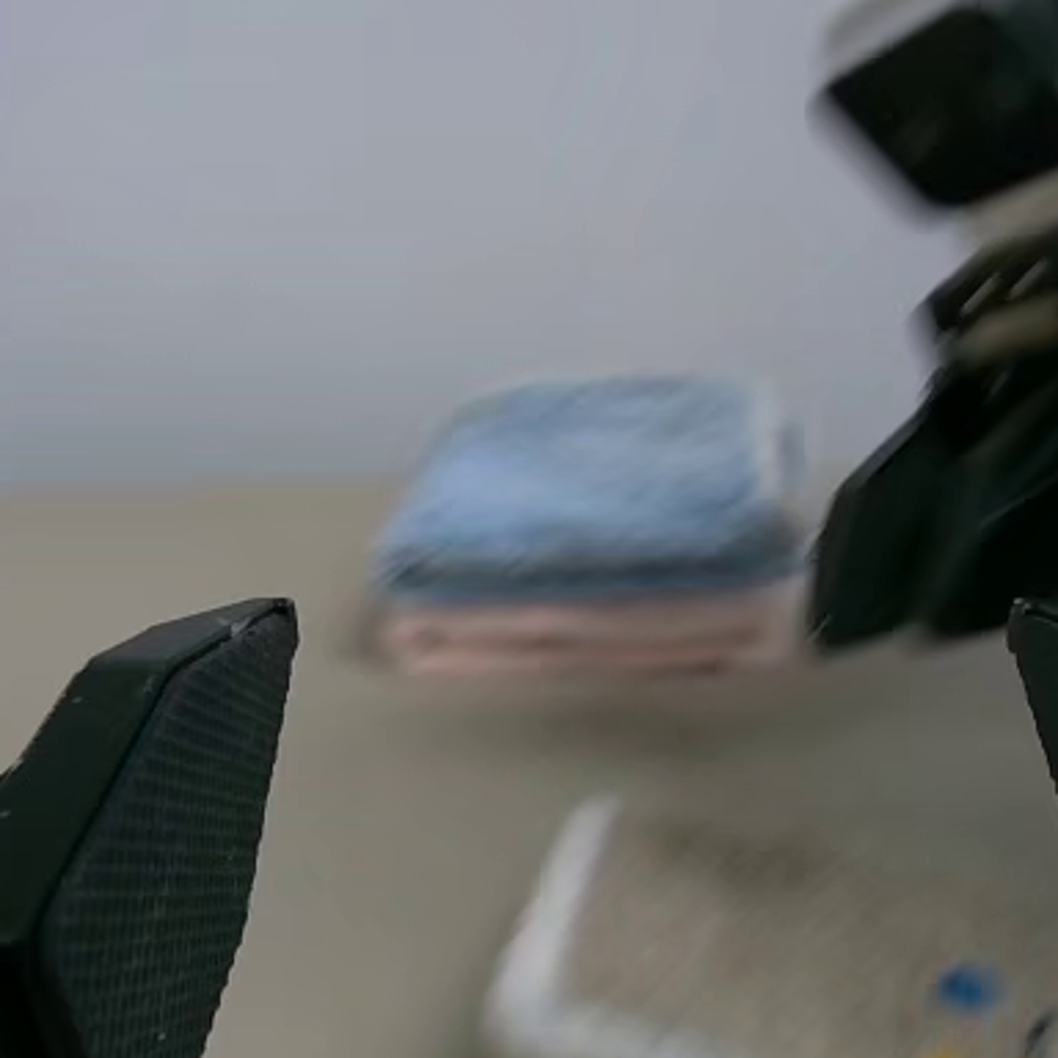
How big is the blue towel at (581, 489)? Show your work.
Actual size ≈ 13.9 cm
Edge pixels: (409, 494), (797, 483)
Apparent size = √((797 - 409)² + (494 - 483)²) = 388 px
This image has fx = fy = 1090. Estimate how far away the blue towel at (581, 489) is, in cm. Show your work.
Distance = focal length · actual size / apparent size = 1090 · 13.9 / 388 = 39.0 cm
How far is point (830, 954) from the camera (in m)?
0.250
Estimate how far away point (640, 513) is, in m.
0.373
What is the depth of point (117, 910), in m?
0.065
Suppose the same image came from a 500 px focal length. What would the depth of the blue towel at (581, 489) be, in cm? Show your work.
Distance = focal length · actual size / apparent size = 500 · 13.9 / 388 = 17.9 cm
